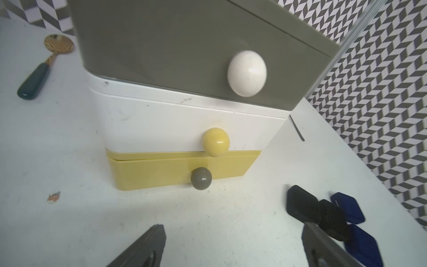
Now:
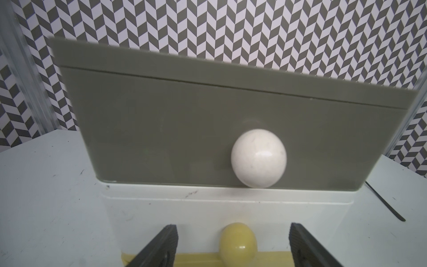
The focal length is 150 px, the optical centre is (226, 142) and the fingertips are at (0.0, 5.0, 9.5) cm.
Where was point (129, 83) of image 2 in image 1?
out of view
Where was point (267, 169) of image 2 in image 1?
[256, 82]
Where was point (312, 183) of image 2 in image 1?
[270, 102]
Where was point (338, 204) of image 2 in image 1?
[279, 119]
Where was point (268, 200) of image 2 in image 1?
[240, 111]
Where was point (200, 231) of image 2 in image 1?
[185, 133]
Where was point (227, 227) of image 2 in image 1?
[208, 130]
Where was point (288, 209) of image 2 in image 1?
[251, 120]
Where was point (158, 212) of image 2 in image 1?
[155, 114]
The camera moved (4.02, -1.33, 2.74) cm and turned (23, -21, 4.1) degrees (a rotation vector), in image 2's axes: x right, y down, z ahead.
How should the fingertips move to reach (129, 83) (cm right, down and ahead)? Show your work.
In image 1: out of view, so can't triangulate
Estimated depth ~ 7.6 cm
Right of the camera ~ -5.0 cm
Down from the camera ~ -2.8 cm
From the fingertips = (right, down, depth) - fingertips = (-5.0, -2.8, 7.6) - (0.0, 5.0, 9.5) = (-5.0, -7.8, -1.9) cm
If I closed now, would that point be between the fingertips? no
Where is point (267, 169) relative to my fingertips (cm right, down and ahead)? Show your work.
In image 1: (256, 82)
Lens distortion: small
Without the rotation = (256, 82) rotated by (-23, 21, -4.1) degrees = (313, 138)
Parallax in x = 313 - 267 = 46 px
Pixels from centre = 313 - 226 = 87 px
Depth = (focal length * move right - pixels from centre * move ahead) / parallax = (150 * 4.02 - 87 * 2.74) / 46 = (603 - 238.38) / 46 = 364.62 / 46 = 7.9 cm
Right of the camera = (x - centre x) * depth / focal length = (267 - 226) * 7.9 / 150 = 2.2 cm
Down from the camera = (y - centre y) * depth / focal length = (169 - 142) * 7.9 / 150 = 1.4 cm
From the fingertips = (right, down, depth) - fingertips = (2.2, 1.4, 7.9) - (0.0, 5.0, 9.5) = (2.2, -3.6, -1.6) cm
If I closed now, would that point be between the fingertips? no
